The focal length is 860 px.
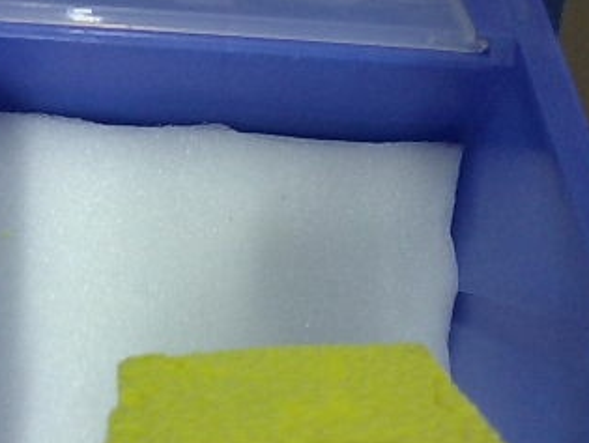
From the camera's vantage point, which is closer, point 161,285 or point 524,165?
point 524,165

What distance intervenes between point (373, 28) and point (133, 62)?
74 mm

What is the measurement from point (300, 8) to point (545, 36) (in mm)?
75

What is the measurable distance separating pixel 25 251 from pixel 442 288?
0.145m

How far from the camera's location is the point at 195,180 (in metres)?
0.298

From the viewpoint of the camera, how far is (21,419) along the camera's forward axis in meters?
0.292

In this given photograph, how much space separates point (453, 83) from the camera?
0.280 meters

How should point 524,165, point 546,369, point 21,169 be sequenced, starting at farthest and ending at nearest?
point 21,169, point 524,165, point 546,369

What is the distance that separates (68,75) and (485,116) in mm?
136

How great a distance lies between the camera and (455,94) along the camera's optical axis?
0.285 meters

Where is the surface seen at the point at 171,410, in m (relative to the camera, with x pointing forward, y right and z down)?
(0.136, -0.020, 0.030)

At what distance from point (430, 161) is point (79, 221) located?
0.404 ft

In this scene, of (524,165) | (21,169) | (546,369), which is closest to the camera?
(546,369)

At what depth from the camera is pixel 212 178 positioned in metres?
0.298

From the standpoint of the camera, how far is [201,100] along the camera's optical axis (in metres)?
0.290

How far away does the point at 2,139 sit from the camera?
291 millimetres

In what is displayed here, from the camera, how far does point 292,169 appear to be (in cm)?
30.1

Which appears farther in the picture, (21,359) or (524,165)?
(21,359)

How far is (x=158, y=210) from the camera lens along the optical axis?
29.6cm

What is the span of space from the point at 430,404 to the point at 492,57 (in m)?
0.161

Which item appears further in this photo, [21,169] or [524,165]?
[21,169]

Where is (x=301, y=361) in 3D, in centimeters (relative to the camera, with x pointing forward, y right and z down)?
(15.1, 0.1, 2.5)

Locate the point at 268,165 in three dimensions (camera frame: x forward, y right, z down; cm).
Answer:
(30.0, -0.9, -1.9)
